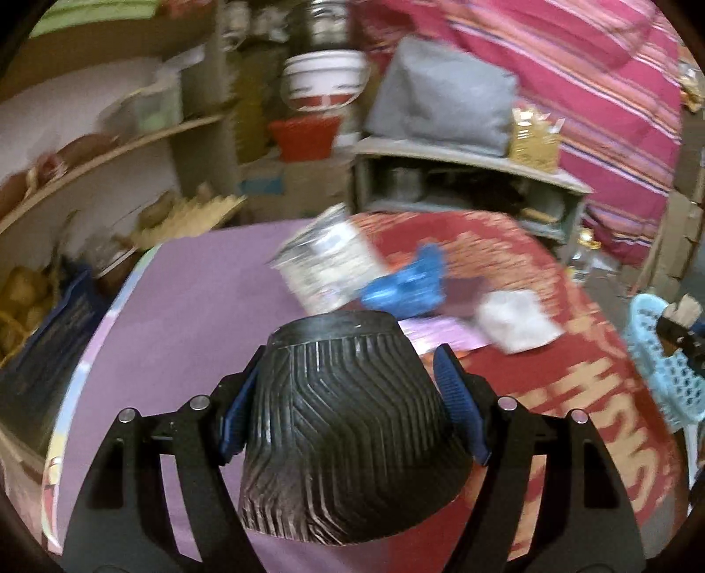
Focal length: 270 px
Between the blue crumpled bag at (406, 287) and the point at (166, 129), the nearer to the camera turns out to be the blue crumpled bag at (406, 287).
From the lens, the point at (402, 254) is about 36.9cm away.
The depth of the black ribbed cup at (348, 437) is 6.8cm.
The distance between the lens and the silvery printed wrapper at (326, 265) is 26.9cm.
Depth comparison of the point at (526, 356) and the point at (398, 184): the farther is the point at (398, 184).
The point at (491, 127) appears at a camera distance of 64.1cm.
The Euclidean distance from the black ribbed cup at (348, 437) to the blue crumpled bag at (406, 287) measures 16.7cm.
